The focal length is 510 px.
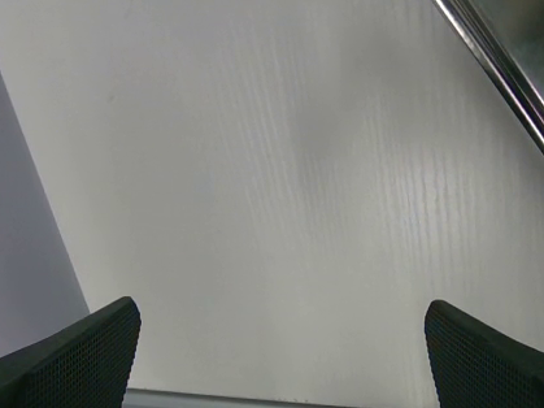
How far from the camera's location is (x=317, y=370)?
296 mm

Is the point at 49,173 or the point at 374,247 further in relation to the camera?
the point at 49,173

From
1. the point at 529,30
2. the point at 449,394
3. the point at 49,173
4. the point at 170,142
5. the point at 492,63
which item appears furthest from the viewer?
the point at 49,173

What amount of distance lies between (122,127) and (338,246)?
0.135 meters

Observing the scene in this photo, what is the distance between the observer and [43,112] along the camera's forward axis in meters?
0.301

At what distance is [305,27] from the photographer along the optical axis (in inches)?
9.04

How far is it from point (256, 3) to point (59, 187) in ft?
0.562

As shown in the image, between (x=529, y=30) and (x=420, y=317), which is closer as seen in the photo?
(x=529, y=30)

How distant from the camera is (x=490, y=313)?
0.801 ft

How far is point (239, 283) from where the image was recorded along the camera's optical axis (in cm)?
29.4

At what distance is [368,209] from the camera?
24.9 cm

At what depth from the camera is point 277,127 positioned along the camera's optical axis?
0.825 feet

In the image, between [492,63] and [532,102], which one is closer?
[492,63]

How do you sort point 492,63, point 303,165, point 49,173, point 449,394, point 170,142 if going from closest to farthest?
point 449,394 < point 492,63 < point 303,165 < point 170,142 < point 49,173

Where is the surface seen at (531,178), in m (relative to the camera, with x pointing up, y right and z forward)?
(0.011, 0.112, 0.216)

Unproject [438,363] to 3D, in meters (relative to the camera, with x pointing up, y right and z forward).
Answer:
(-0.043, 0.045, 0.132)

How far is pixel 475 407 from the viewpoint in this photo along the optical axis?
0.106 m

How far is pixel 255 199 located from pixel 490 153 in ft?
0.385

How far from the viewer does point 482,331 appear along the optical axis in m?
0.111

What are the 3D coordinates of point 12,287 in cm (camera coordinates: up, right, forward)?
(-5.9, -18.3, 35.5)

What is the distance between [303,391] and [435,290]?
11.1cm

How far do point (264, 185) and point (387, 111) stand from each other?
0.242 ft

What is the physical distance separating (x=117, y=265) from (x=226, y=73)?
5.82 inches
